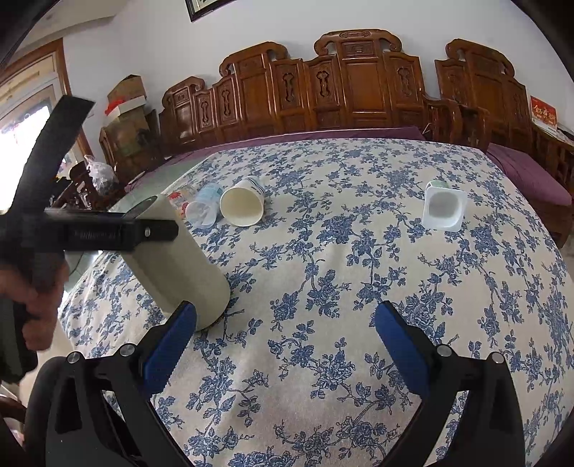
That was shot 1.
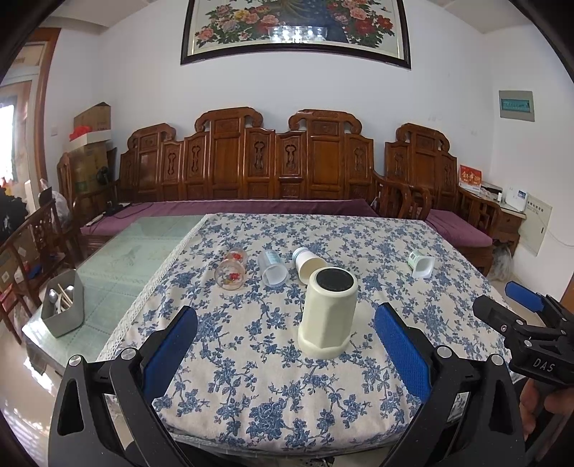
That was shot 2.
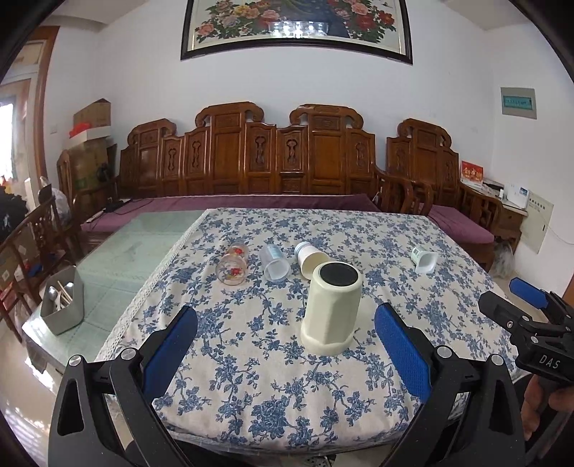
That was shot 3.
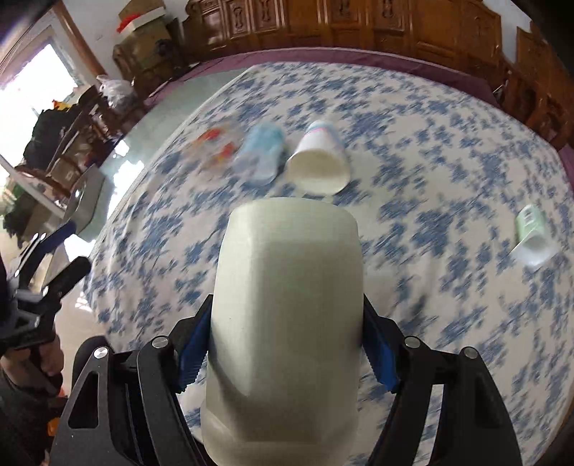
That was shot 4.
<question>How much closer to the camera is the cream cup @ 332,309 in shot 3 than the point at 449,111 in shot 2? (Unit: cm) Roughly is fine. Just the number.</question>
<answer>95</answer>
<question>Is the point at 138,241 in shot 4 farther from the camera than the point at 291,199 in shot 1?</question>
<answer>nope</answer>
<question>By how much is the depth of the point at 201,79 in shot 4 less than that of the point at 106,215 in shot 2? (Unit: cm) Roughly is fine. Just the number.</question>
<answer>61</answer>
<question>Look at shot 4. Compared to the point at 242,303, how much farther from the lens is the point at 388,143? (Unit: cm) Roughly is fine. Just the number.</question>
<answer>20</answer>
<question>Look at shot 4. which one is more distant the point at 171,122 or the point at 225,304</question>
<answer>point at 171,122</answer>
